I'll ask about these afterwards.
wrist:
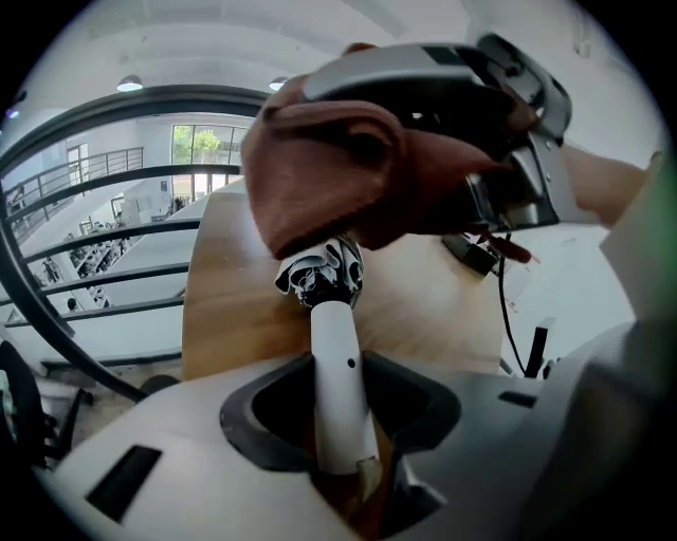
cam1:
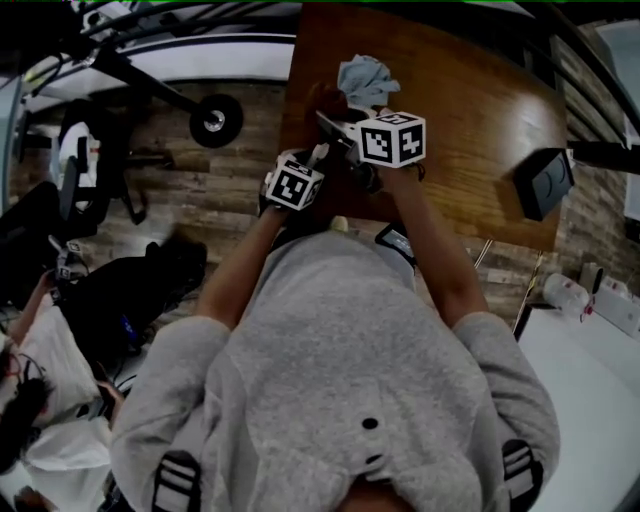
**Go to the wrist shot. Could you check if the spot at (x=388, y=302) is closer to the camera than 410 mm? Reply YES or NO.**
YES

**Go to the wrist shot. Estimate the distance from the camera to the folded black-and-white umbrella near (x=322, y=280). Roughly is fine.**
103 mm

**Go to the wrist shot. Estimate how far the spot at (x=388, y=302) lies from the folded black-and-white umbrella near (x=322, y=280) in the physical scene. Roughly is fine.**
126 mm

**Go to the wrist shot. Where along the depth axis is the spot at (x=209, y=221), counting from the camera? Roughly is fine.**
213 mm

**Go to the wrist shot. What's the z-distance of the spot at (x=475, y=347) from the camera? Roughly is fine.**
175 mm

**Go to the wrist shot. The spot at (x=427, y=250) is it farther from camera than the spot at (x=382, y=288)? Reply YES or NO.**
YES

